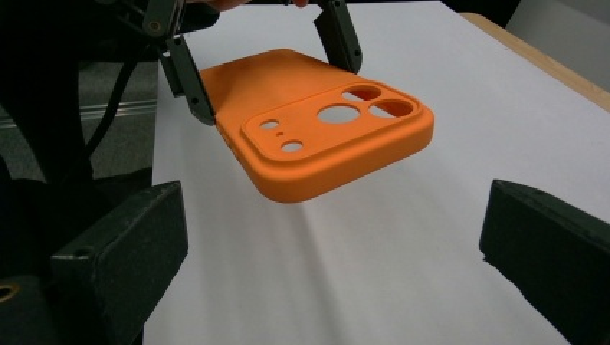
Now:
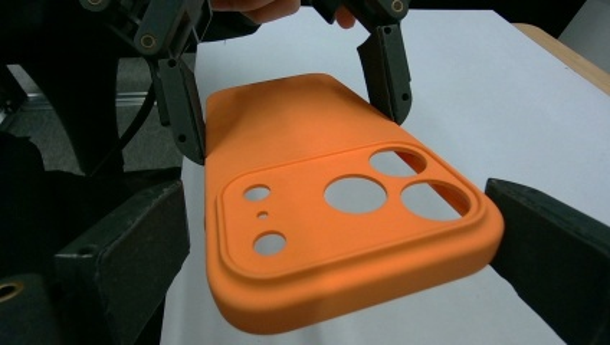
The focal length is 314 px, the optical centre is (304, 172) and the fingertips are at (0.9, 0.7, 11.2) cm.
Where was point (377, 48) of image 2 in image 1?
[331, 18]
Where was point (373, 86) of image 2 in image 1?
[331, 50]
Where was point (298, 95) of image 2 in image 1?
[271, 65]
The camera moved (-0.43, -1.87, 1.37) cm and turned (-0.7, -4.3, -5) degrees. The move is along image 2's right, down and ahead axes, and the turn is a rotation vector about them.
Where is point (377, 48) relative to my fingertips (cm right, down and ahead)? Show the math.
In image 1: (331, 18)
Lens distortion: small
Without the rotation = (331, 18) rotated by (0.7, 4.3, 5) degrees = (369, 16)
Disparity in y = 16 - 48 = -32 px
Pixels from centre = 16 - 172 = -156 px
Depth = (focal length * move down - pixels from centre * move ahead) / disparity = (314 * (-1.87) - (-156) * 1.37) / (-32) = (-587.18 - (-213.72)) / (-32) = -373.46 / (-32) = 11.7 cm
Right of the camera = (x - centre x) * depth / focal length = (377 - 304) * 11.7 / 314 = 2.7 cm
Down from the camera = (y - centre y) * depth / focal length = (48 - 172) * 11.7 / 314 = -4.6 cm
Offset = (right, down, depth) - fingertips = (2.7, -4.6, 11.7) - (0.9, 0.7, 11.2) = (1.8, -5.3, 0.5) cm
Is that point where the fingertips would close? no
